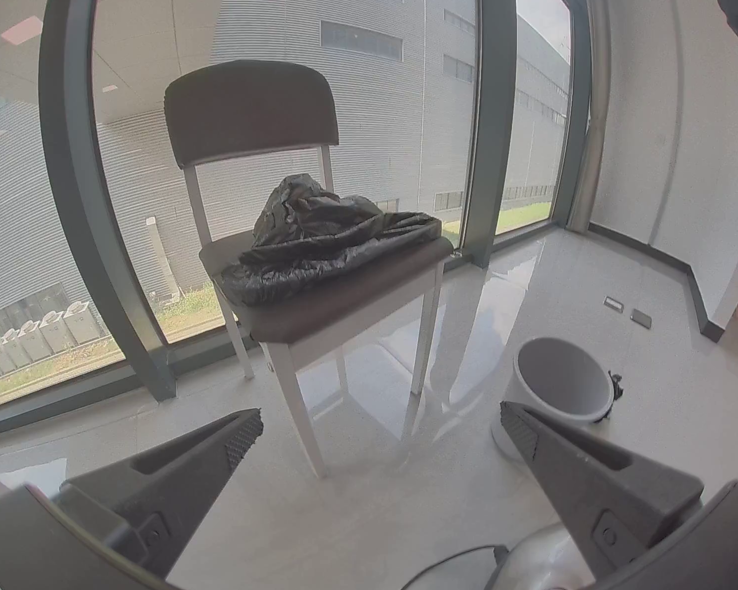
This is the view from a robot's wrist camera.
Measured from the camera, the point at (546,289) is 1142 millimetres away.
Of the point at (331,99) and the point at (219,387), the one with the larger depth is the point at (219,387).
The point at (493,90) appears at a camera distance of 887 millimetres.
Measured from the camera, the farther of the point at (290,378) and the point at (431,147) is the point at (431,147).
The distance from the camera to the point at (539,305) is 1024 millimetres.
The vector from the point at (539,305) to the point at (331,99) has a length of 1125 millimetres.
